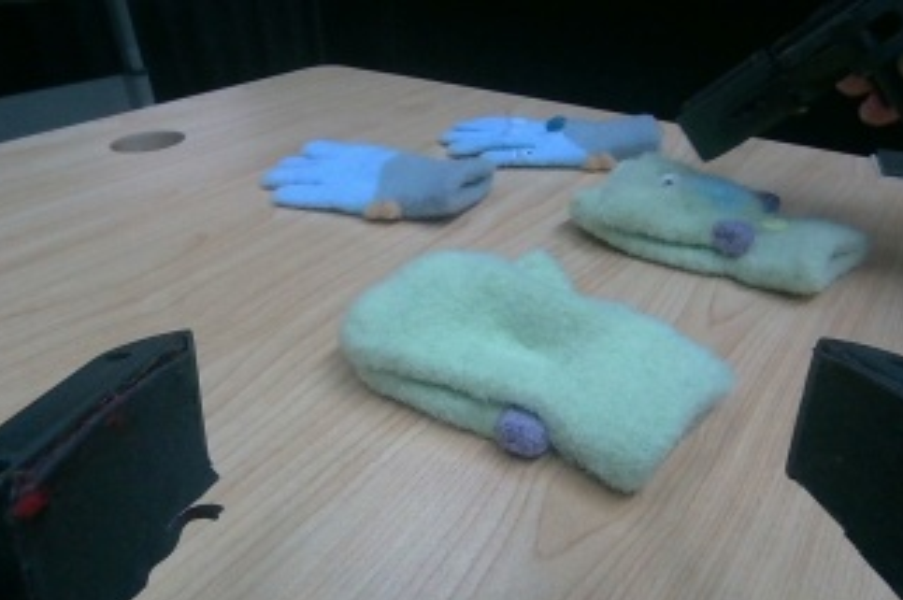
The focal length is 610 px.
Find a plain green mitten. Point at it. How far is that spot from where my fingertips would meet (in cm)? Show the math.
Where the fingertips would meet: pixel (492, 377), depth ≈ 11.4 cm
Plain green mitten: pixel (531, 365), depth ≈ 18.0 cm
Forward = object depth - fingertip depth = 18.0 - 11.4 = 6.6 cm
Right of the fingertips ≈ 1.7 cm
Down from the fingertips ≈ 0.1 cm
Distance = √(forward² + right² + down²) = √(6.6² + 1.7² + 0.1²) = 6.8 cm
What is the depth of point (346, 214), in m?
0.32
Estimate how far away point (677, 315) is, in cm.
23.6
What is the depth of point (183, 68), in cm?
119.5
